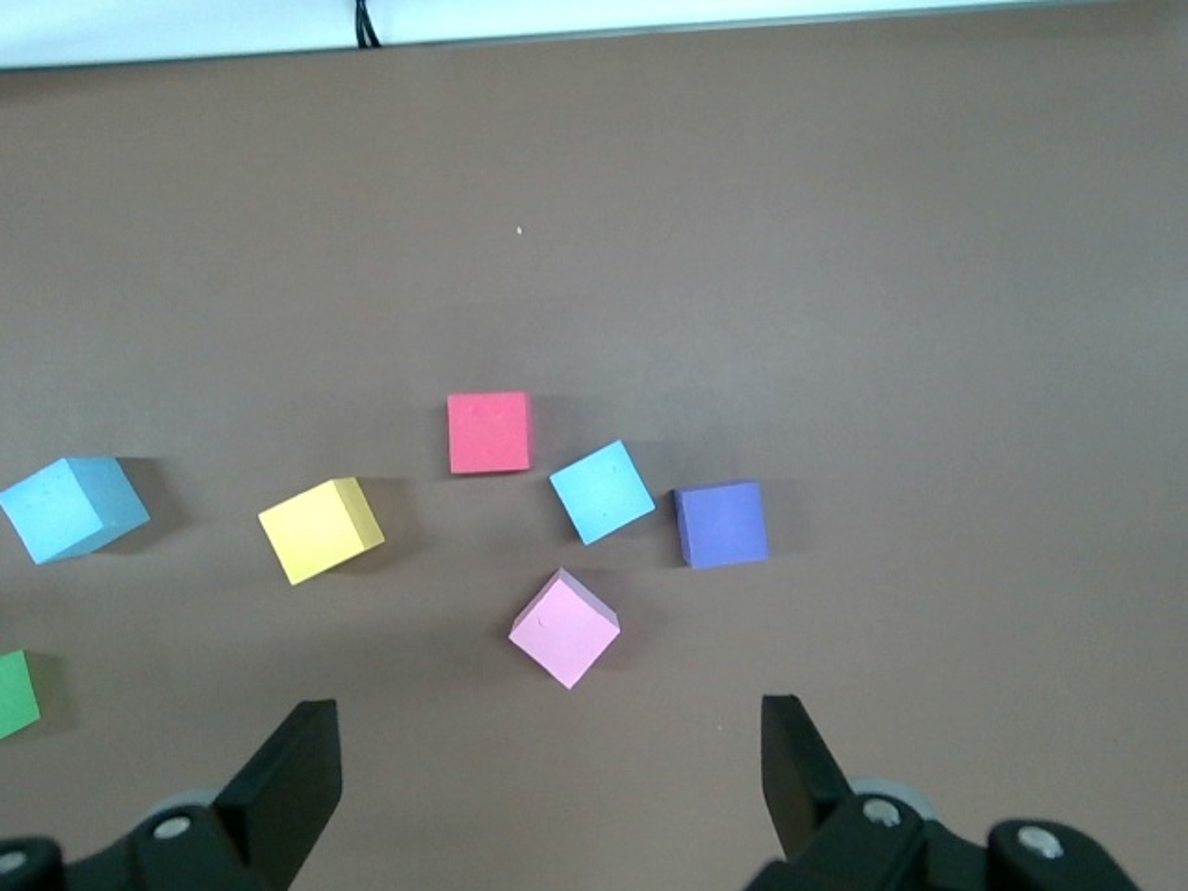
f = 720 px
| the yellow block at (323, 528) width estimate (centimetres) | 7 |
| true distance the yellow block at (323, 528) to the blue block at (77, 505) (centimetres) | 19 |
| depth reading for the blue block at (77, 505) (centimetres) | 54 |
